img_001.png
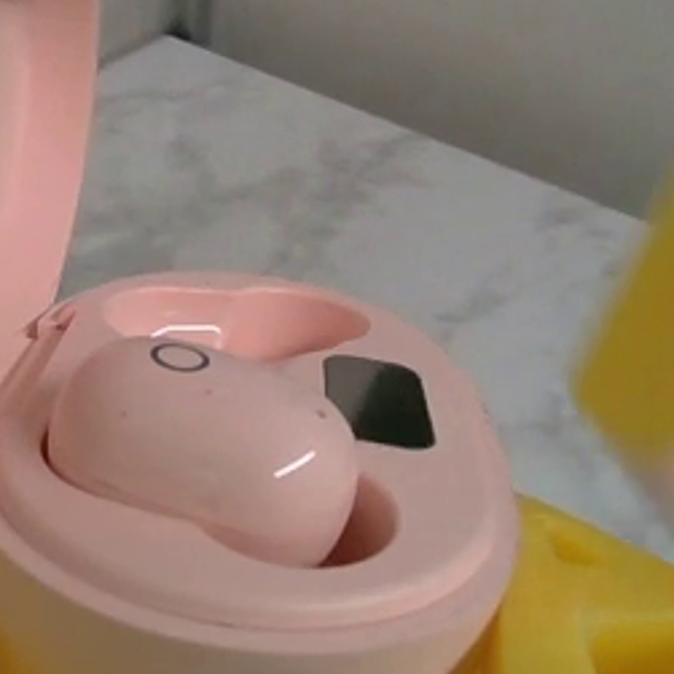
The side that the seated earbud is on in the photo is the left.
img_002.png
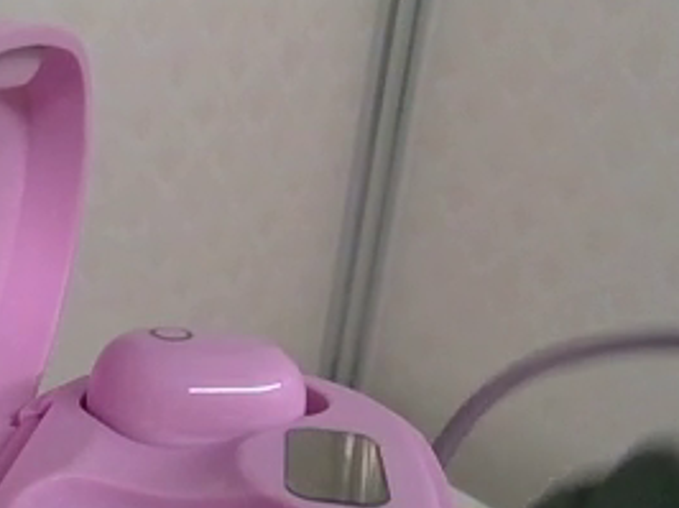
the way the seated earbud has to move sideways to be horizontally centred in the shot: right.
